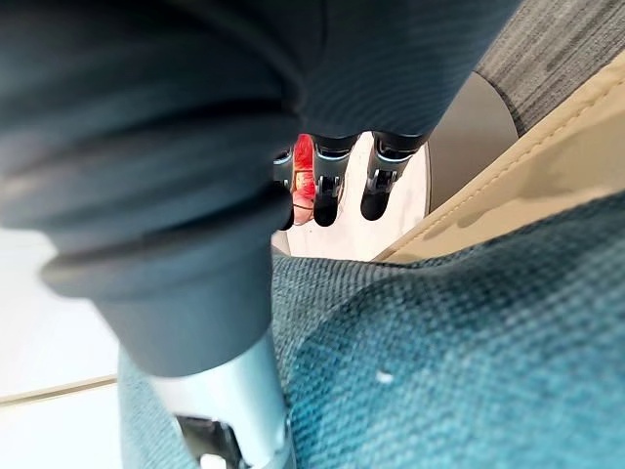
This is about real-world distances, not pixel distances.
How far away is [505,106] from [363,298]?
27.74 inches

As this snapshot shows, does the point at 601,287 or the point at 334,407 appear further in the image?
the point at 334,407

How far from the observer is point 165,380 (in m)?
0.071

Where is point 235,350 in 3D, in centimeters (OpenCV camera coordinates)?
(-1.7, 2.5, 7.1)

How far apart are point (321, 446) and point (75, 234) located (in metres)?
0.084

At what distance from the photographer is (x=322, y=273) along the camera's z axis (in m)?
0.119

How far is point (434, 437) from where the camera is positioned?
0.069 m

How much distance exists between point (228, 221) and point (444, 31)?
0.062 metres

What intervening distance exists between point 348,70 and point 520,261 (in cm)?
6.6

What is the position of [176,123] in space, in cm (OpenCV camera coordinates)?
(-2.0, -1.9, 4.6)

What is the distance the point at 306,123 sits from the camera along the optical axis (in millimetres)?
80

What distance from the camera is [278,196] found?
6.5 cm

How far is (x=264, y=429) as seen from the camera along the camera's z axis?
8.4cm

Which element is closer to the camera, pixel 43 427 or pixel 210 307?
pixel 210 307

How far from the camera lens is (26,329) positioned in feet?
2.332

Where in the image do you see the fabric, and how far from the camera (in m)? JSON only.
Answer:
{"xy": [469, 362], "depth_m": 0.070}

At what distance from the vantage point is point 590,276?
2.60 inches

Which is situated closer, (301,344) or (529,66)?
(301,344)
